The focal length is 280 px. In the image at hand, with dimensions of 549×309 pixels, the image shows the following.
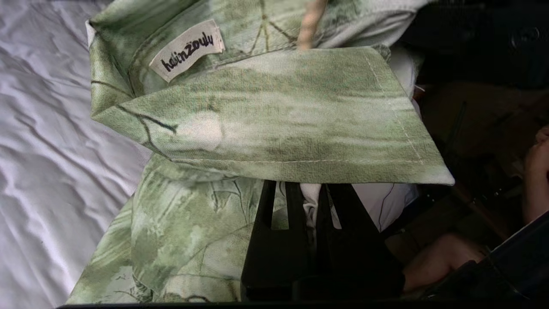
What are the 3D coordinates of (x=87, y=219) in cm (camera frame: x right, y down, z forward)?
(-26.0, 8.7, 38.1)

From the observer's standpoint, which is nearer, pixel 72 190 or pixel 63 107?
pixel 72 190

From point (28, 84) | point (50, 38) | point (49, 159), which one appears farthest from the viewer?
point (50, 38)

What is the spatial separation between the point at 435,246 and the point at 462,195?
1.297 feet

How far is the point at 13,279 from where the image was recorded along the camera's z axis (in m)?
0.30

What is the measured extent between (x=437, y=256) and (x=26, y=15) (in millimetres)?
1574

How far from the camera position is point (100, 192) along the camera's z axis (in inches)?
16.64

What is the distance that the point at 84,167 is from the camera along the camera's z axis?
0.44m

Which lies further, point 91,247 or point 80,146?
point 80,146

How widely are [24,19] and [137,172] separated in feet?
1.50

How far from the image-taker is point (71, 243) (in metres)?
0.35

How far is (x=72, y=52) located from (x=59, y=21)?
0.12 m

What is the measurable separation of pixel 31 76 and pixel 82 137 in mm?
161

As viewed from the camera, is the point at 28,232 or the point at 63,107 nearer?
the point at 28,232

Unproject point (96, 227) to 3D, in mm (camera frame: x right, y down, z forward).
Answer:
(-247, 97, 379)

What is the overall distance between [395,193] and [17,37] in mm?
1279

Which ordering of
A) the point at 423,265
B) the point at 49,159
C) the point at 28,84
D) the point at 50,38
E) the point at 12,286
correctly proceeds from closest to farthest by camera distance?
the point at 12,286
the point at 49,159
the point at 28,84
the point at 50,38
the point at 423,265

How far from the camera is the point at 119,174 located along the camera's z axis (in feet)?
1.51

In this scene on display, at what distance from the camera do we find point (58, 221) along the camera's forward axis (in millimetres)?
361

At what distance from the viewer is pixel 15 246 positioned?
12.64 inches

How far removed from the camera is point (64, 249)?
0.34 metres

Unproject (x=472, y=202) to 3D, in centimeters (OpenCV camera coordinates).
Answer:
(66.8, 15.1, 91.1)

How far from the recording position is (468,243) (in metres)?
1.14
